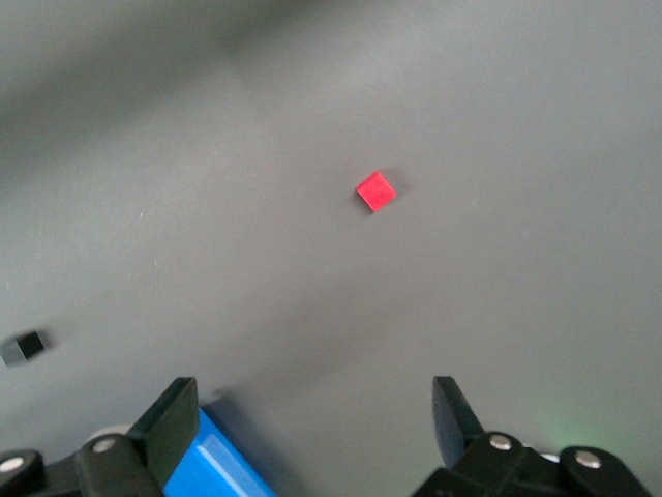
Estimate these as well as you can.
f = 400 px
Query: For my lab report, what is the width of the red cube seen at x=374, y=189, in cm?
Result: 4.0 cm
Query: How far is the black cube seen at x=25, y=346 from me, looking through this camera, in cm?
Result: 59.9 cm
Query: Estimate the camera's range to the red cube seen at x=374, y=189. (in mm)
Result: 520 mm
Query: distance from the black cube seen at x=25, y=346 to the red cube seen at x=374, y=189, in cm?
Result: 57.0 cm
